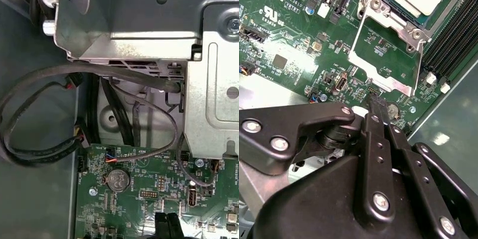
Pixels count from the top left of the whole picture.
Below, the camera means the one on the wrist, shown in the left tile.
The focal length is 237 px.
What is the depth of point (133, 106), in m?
0.227
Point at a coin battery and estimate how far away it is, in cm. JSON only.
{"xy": [117, 180], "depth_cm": 21.3}
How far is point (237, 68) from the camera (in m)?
0.123
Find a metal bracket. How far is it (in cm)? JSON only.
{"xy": [236, 80], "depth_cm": 12.3}
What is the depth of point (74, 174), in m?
0.217
